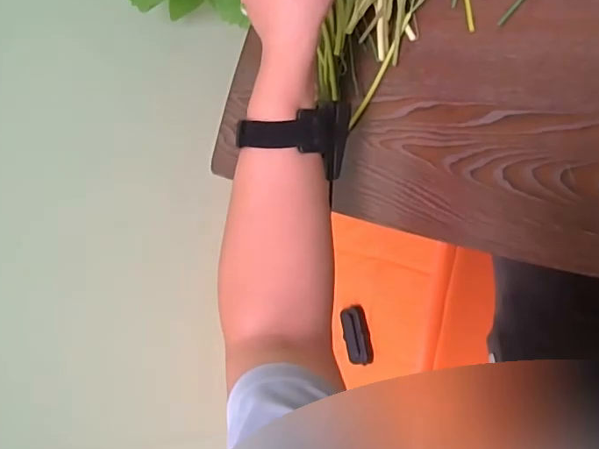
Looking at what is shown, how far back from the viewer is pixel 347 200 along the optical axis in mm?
583

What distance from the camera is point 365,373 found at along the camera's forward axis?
989 mm

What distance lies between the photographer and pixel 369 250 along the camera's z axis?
3.229ft

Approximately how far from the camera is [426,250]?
0.916 m

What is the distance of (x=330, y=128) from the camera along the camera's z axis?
46.9 centimetres

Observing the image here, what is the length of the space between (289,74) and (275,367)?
21.8cm

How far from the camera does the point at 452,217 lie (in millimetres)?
484

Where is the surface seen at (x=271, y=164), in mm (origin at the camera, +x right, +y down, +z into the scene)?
(-23, -46, 426)

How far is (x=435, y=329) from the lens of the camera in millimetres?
937

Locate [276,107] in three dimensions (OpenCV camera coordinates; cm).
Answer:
(-2.0, -8.9, 42.1)

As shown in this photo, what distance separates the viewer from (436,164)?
497mm

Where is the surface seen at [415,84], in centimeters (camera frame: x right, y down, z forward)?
(11.5, -14.3, 52.8)

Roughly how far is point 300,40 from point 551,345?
16.30 inches

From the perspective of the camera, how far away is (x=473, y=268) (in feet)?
3.014
